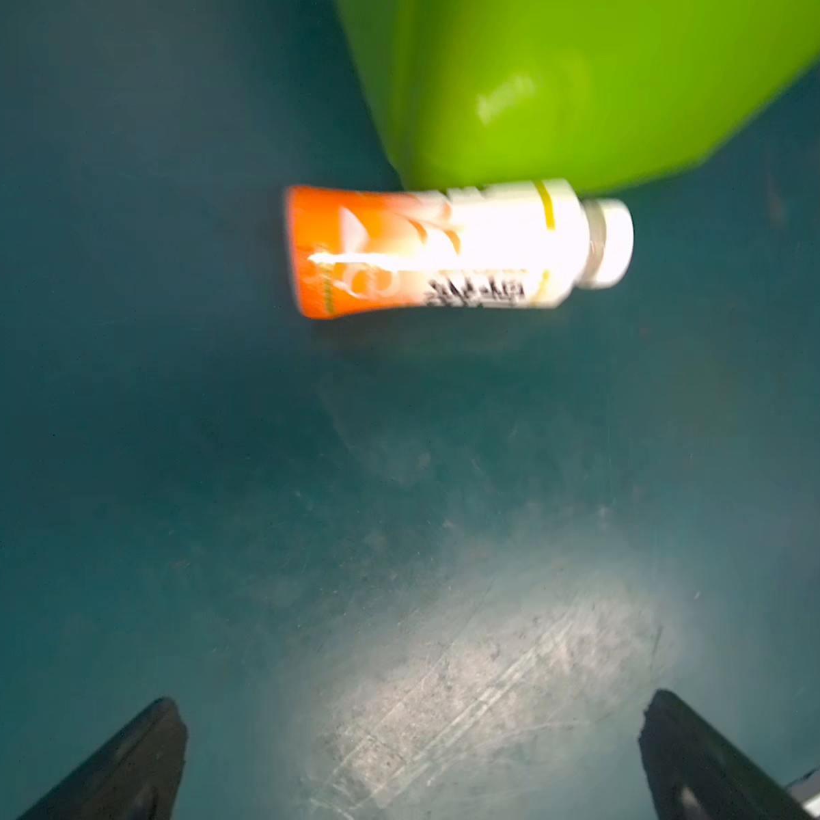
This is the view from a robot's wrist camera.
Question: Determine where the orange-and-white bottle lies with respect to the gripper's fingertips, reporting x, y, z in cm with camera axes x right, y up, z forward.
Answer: (4.4, 14.1, 13.2)

